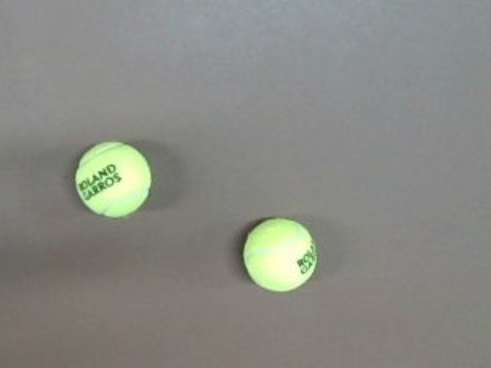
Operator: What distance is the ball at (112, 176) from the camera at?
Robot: That's 0.554 m.
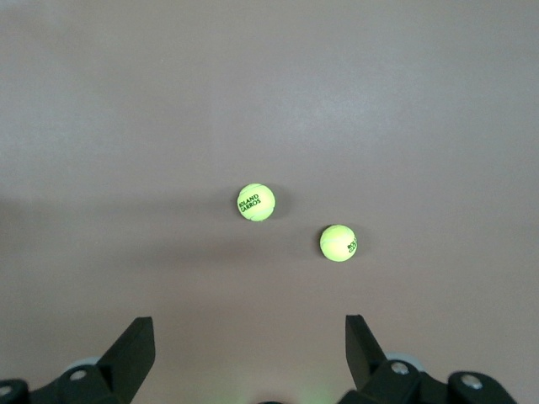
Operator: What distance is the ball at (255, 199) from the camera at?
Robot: That's 0.585 m.
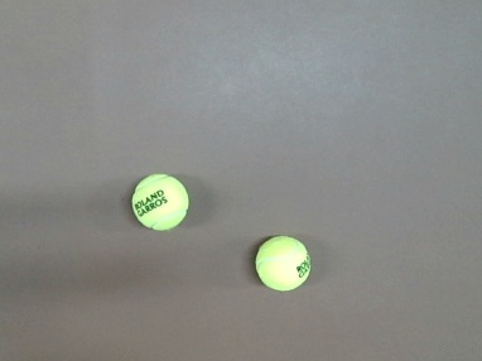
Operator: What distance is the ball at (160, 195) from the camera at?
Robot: That's 0.586 m.
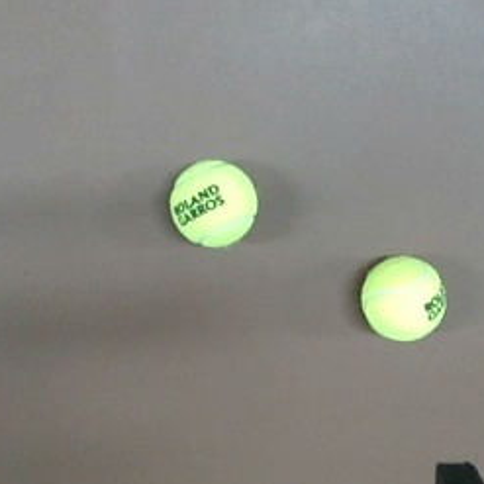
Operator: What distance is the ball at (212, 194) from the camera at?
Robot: That's 0.588 m.
